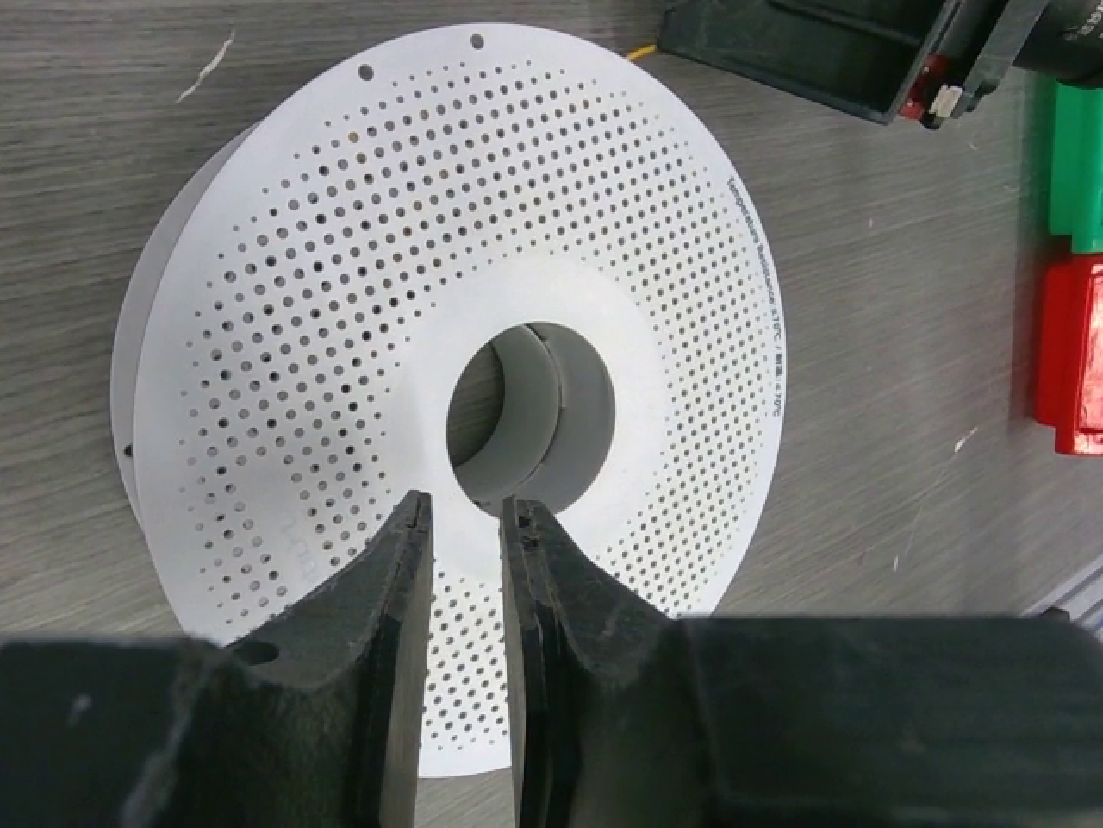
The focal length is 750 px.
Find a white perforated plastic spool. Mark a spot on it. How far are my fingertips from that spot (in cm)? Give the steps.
Where the fingertips would meet: pixel (475, 508), depth ≈ 14.9 cm
White perforated plastic spool: pixel (330, 261), depth ≈ 16.4 cm
Ahead = object depth − fingertip depth = 16.4 − 14.9 = 1.5 cm
Right of the fingertips ≈ -3.2 cm
Down from the fingertips ≈ -5.2 cm
Straight-line distance = √(ahead² + right² + down²) = √(1.5² + (-3.2)² + (-5.2)²) = 6.3 cm
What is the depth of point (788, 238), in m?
0.336
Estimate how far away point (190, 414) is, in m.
0.154
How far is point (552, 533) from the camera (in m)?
0.116
